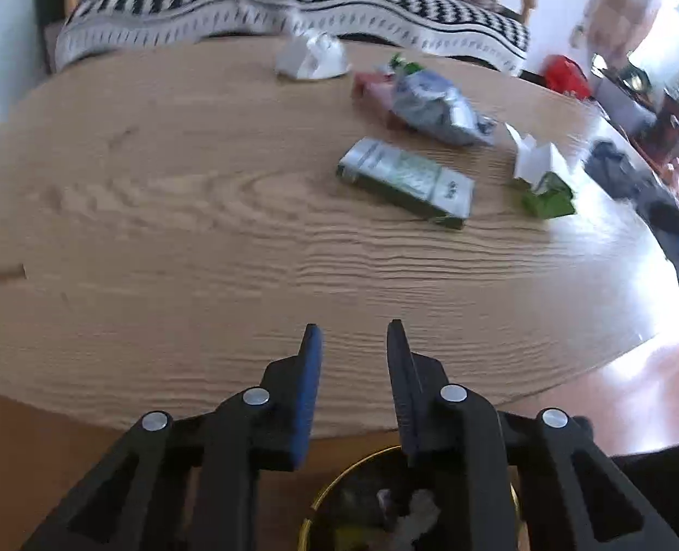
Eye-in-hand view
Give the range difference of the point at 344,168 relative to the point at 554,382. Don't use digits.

Six centimetres

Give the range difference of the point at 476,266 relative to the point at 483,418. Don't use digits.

Fifteen centimetres

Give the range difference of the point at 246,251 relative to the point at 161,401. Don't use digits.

Six centimetres

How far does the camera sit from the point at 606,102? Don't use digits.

One hundred seventy-three centimetres

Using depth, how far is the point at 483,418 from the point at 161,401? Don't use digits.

Fifteen centimetres

